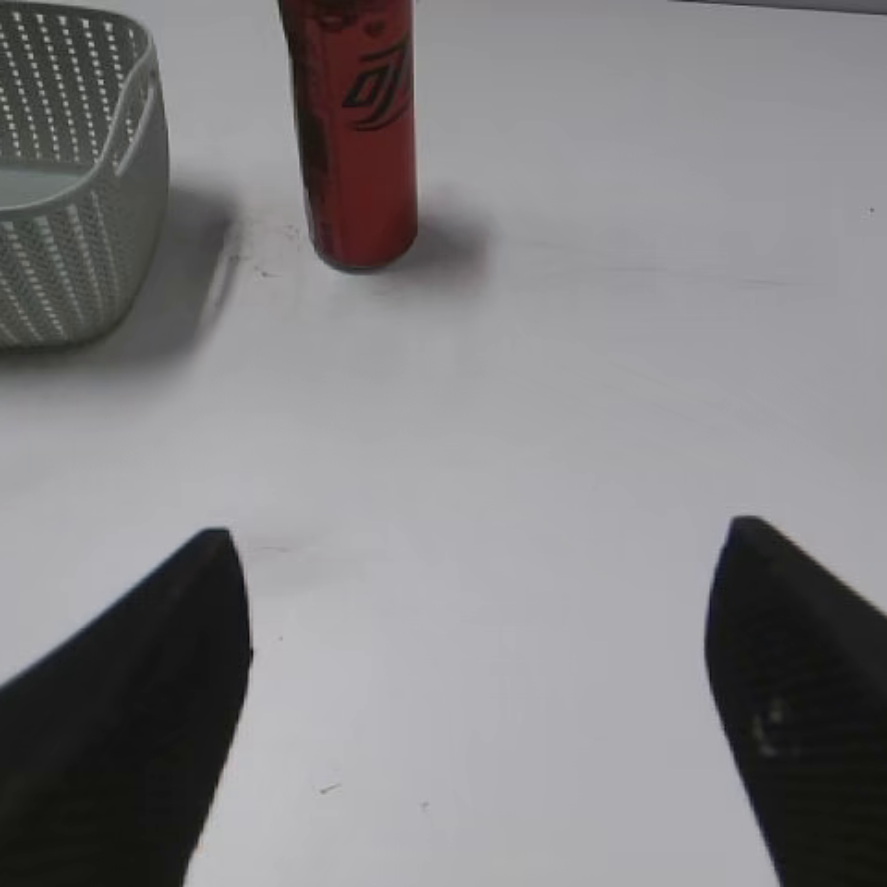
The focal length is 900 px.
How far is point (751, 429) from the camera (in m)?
0.40
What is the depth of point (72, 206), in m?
0.34
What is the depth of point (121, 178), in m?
0.36
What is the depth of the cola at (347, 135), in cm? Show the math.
Actual size: about 5.0 cm
Edge pixels: (299, 136), (413, 134)
Apparent size = sqrt((413 - 299)^2 + (136 - 134)^2) = 114 px
Depth = focal length * actual size / apparent size = 900 * 5.0 / 114 = 39.5 cm
